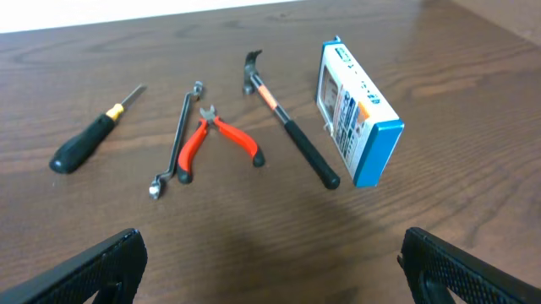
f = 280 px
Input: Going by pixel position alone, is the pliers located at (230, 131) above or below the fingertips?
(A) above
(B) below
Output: A
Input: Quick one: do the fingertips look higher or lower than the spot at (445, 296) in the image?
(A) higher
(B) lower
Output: A
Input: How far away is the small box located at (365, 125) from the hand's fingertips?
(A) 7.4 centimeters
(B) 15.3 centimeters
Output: B
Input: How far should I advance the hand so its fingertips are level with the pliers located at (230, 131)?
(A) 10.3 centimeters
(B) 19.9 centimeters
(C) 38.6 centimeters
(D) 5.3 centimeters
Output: B
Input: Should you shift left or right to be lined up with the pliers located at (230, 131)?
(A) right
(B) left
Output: B
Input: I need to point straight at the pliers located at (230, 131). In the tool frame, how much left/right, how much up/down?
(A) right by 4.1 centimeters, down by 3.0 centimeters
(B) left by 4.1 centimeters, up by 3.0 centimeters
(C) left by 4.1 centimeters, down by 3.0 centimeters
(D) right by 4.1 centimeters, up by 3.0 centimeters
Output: C
